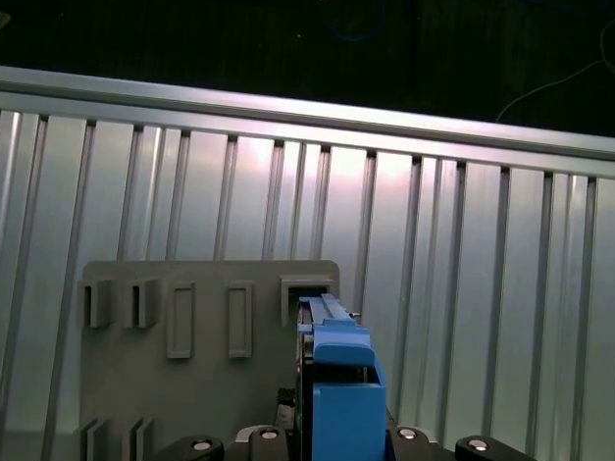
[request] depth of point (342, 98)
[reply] 116.3 centimeters
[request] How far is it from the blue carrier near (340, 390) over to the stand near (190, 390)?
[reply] 23.8 centimeters
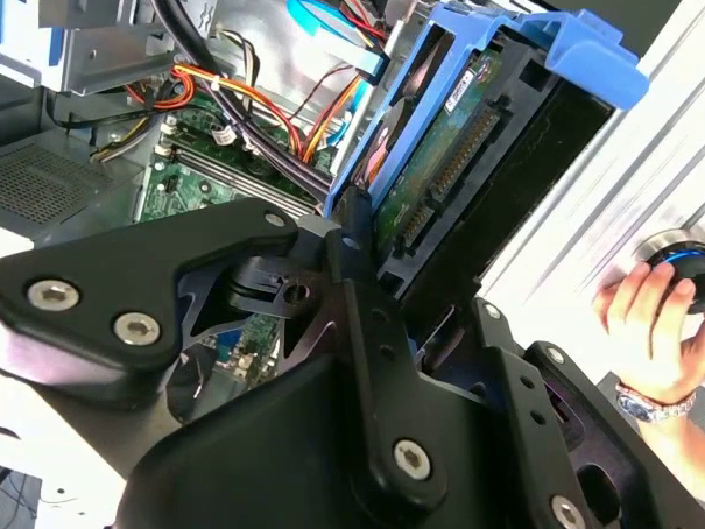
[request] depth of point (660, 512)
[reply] 8.0 centimeters
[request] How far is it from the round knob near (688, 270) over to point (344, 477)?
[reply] 43.1 centimeters
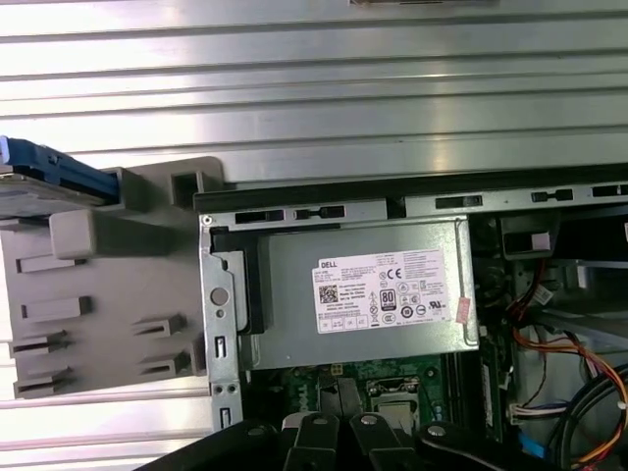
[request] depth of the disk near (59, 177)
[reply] 25.8 centimeters
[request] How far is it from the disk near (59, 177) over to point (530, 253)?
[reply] 30.5 centimeters
